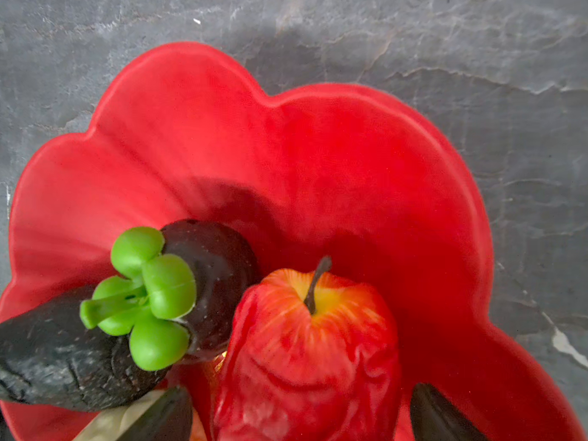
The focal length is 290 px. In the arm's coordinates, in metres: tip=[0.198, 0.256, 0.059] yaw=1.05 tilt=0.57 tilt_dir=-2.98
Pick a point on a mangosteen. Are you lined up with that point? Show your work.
Mangosteen: pixel (219, 270)
Where the gripper would land: (296, 399)
Gap right in the picture ≈ -0.035 m
Gap up in the picture ≈ 0.037 m
Picture right, in the arm's axes = (cos(yaw), sin(yaw)) = (cos(1.05), sin(1.05)) = (0.498, 0.867)
Picture up, in the arm's axes = (-sin(yaw), cos(yaw)) = (-0.867, 0.498)
Move = gap right × picture right + gap up × picture up = -0.035 × (0.498, 0.867) + 0.037 × (-0.867, 0.498) = (-0.050, -0.012) m
New position = tip + move = (0.198, 0.256) + (-0.050, -0.012) = (0.148, 0.244) m
Distance to move = √((-0.050)² + (-0.012)²) = 0.051 m
Lined up (within 0.02 m)? 0.051 ≥ 0.02, so no
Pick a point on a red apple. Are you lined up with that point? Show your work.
Red apple: pixel (311, 336)
Where the gripper would land: (296, 399)
Gap right in the picture ≈ 0.007 m
Gap up in the picture ≈ 0.024 m
Picture right, in the arm's axes = (cos(yaw), sin(yaw)) = (cos(1.05), sin(1.05)) = (0.498, 0.867)
Picture up, in the arm's axes = (-sin(yaw), cos(yaw)) = (-0.867, 0.498)
Move = gap right × picture right + gap up × picture up = 0.007 × (0.498, 0.867) + 0.024 × (-0.867, 0.498) = (-0.017, 0.018) m
New position = tip + move = (0.198, 0.256) + (-0.017, 0.018) = (0.181, 0.274) m
Distance to move = √((-0.017)² + 0.018²) = 0.025 m
Lined up (within 0.02 m)? 0.025 ≥ 0.02, so no
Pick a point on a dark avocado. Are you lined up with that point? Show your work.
Dark avocado: pixel (46, 362)
Where the gripper would land: (296, 399)
Gap right in the picture ≈ -0.110 m
Gap up in the picture ≈ -0.001 m
Picture right, in the arm's axes = (cos(yaw), sin(yaw)) = (cos(1.05), sin(1.05)) = (0.498, 0.867)
Picture up, in the arm's axes = (-sin(yaw), cos(yaw)) = (-0.867, 0.498)
Move = gap right × picture right + gap up × picture up = -0.110 × (0.498, 0.867) + (-0.001) × (-0.867, 0.498) = (-0.054, -0.096) m
New position = tip + move = (0.198, 0.256) + (-0.054, -0.096) = (0.144, 0.160) m
Distance to move = √((-0.054)² + (-0.096)²) = 0.110 m
Lined up (within 0.02 m)? 0.110 ≥ 0.02, so no
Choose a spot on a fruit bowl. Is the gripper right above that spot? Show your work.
Fruit bowl: pixel (299, 137)
Where the gripper would land: (296, 399)
Gap right in the picture ≈ -0.003 m
Gap up in the picture ≈ 0.084 m
Picture right, in the arm's axes = (cos(yaw), sin(yaw)) = (cos(1.05), sin(1.05)) = (0.498, 0.867)
Picture up, in the arm's axes = (-sin(yaw), cos(yaw)) = (-0.867, 0.498)
Move = gap right × picture right + gap up × picture up = -0.003 × (0.498, 0.867) + 0.084 × (-0.867, 0.498) = (-0.074, 0.039) m
New position = tip + move = (0.198, 0.256) + (-0.074, 0.039) = (0.124, 0.295) m
Distance to move = √((-0.074)² + 0.039²) = 0.084 m
Lined up (within 0.02 m)? 0.084 ≥ 0.02, so no
